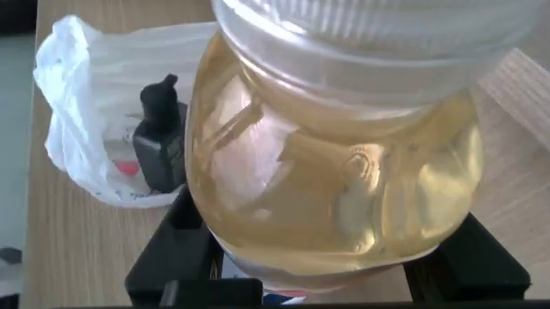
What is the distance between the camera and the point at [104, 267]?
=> Roughly 27.4 cm from the viewpoint.
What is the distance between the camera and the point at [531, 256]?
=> Roughly 26.4 cm from the viewpoint.
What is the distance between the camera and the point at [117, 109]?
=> Roughly 37.3 cm from the viewpoint.
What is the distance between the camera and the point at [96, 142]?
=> Roughly 26.6 cm from the viewpoint.
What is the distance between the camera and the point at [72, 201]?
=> Roughly 30.4 cm from the viewpoint.
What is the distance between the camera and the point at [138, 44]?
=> Roughly 35.5 cm from the viewpoint.
